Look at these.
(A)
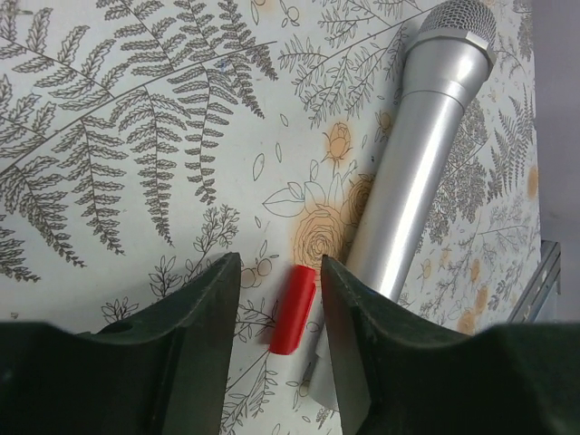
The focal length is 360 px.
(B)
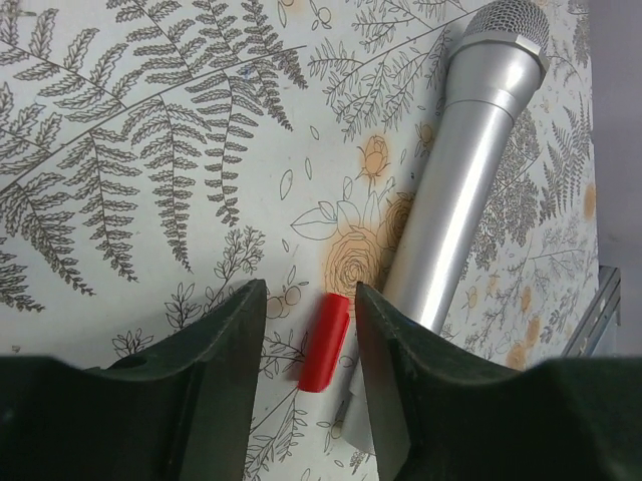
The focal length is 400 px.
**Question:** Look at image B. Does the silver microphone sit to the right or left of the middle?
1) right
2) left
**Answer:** 1) right

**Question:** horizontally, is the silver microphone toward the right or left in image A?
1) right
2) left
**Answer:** 1) right

